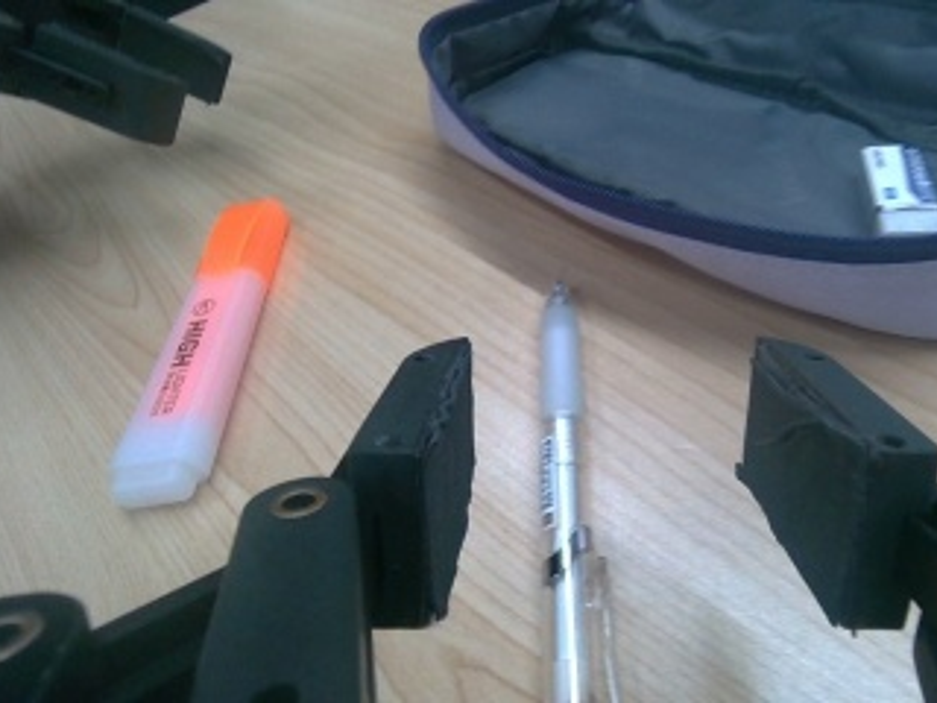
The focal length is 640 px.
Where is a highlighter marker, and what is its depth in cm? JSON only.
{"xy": [168, 446], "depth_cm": 16.8}
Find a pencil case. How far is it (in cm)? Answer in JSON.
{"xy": [830, 144], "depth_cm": 22.4}
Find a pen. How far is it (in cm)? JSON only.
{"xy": [575, 569], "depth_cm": 13.8}
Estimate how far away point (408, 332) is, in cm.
20.3
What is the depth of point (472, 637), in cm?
14.1
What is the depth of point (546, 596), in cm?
14.3
